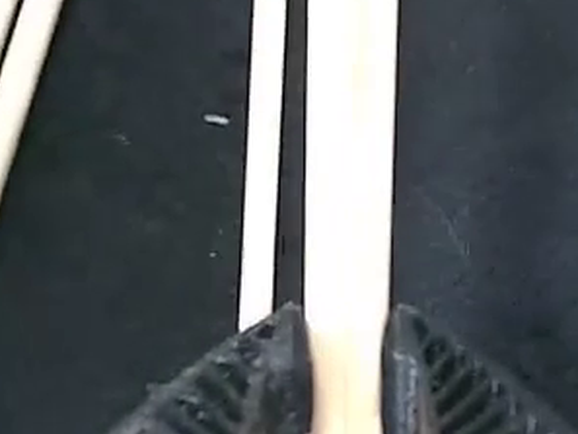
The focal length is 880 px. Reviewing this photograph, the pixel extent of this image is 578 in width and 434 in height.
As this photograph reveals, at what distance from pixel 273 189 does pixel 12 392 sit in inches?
2.51

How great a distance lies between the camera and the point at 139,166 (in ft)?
0.574

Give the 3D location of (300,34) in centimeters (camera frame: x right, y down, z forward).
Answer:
(0.2, -3.5, 17.0)

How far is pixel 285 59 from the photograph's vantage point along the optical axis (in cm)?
17.1

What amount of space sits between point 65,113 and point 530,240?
9.3 centimetres

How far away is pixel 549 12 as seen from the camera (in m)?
0.163

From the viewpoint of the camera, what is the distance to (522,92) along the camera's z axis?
16.4cm

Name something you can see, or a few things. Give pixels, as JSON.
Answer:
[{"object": "chopstick", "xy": [353, 61]}]

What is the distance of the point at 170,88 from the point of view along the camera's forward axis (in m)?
0.174

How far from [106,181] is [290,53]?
43 millimetres

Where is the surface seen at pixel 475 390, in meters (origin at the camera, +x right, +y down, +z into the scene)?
(0.024, 0.023, 0.113)

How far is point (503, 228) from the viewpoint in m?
0.165

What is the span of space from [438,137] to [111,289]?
0.228 feet

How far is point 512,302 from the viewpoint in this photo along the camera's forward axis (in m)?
0.165

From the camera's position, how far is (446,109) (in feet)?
0.545
